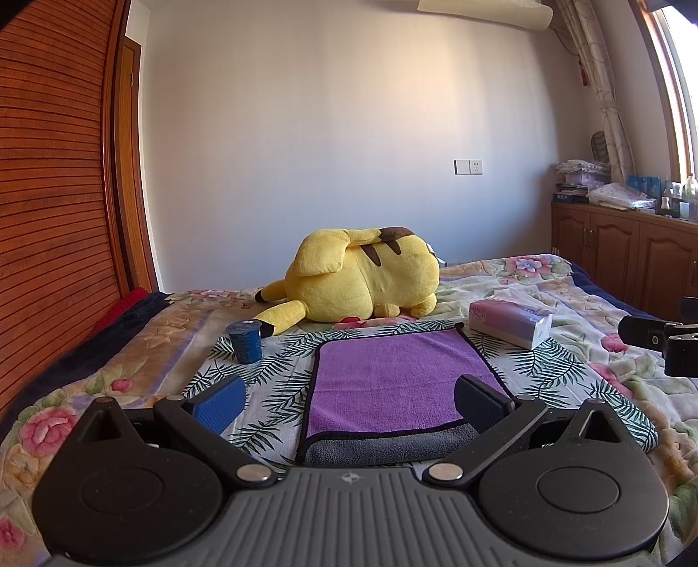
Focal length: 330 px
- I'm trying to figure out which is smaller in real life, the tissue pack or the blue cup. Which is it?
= blue cup
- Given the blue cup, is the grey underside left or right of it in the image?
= right
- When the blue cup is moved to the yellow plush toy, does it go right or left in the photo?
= right
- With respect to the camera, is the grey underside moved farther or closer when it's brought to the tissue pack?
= farther
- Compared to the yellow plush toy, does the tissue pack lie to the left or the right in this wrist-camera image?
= right
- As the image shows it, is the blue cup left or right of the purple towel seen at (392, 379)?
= left
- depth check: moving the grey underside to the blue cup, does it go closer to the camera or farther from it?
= farther
